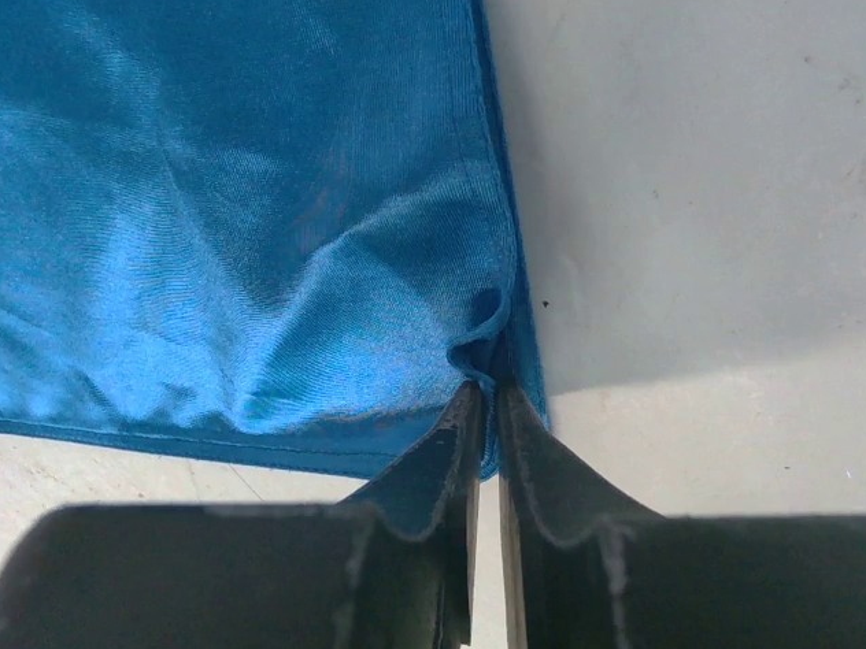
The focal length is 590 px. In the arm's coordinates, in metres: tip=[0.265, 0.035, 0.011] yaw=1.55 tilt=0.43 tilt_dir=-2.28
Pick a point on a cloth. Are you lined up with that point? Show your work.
Cloth: at (218, 275)
Going straight down, the gripper lands at: (492, 386)
Gap right in the picture: about -0.077 m
Gap up in the picture: about 0.019 m
Picture right, in the arm's axes = (cos(yaw), sin(yaw)) = (cos(1.55), sin(1.55)) = (0.021, 1.000)
Picture up, in the arm's axes = (-sin(yaw), cos(yaw)) = (-1.000, 0.021)
Move = gap right * picture right + gap up * picture up = -0.077 * (0.021, 1.000) + 0.019 * (-1.000, 0.021) = (-0.021, -0.077) m
New position = tip + move = (0.265, 0.035) + (-0.021, -0.077) = (0.244, -0.042) m
Length of the move = sqrt((-0.021)^2 + (-0.077)^2) = 0.080 m
Lined up (within 0.02 m)? 0.080 >= 0.02, so no
